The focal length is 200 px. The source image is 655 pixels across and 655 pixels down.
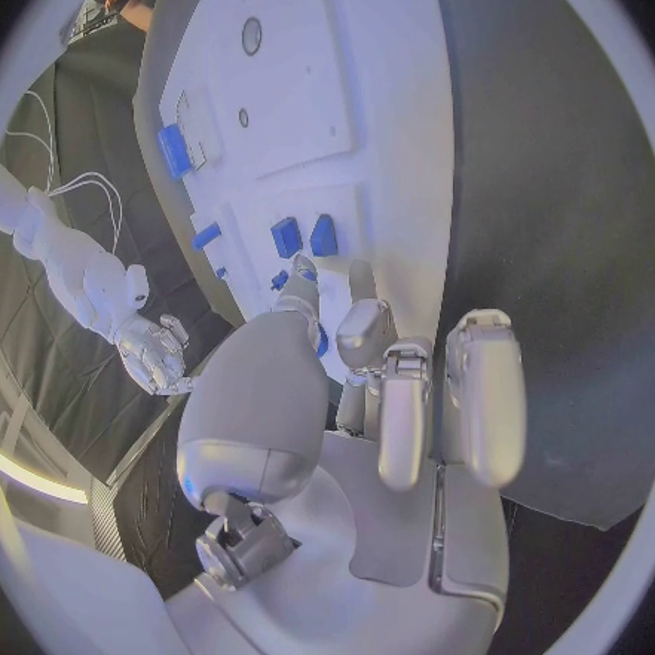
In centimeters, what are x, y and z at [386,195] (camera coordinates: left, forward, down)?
(-3.3, 9.9, -5.9)

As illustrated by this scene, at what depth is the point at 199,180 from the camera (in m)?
0.217

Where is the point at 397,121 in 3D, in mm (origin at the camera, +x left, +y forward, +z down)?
(-33, 72, -79)

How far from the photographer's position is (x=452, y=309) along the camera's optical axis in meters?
0.117

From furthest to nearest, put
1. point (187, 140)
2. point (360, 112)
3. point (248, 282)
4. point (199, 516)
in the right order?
1. point (199, 516)
2. point (248, 282)
3. point (187, 140)
4. point (360, 112)

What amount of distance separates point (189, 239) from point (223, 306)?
0.180 metres

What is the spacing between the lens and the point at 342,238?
12.7 centimetres

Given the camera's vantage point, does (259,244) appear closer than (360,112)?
No

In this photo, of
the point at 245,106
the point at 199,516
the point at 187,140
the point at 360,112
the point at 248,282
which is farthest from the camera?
the point at 199,516

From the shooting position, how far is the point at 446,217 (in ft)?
0.281

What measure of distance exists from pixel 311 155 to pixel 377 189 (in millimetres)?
44

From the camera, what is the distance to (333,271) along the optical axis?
150 millimetres

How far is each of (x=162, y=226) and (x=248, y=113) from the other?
1.101 m

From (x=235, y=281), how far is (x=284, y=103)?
0.239 metres

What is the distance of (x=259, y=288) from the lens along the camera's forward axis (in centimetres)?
28.0

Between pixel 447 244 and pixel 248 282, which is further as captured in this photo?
pixel 248 282

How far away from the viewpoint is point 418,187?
0.283ft

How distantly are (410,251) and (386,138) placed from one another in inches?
2.08

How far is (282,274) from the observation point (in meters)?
0.208

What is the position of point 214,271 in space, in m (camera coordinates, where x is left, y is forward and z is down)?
(0.213, 0.336, -0.084)

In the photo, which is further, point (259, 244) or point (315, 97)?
point (259, 244)

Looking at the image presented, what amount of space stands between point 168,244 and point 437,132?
4.058 feet

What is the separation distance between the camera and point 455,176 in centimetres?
7.4
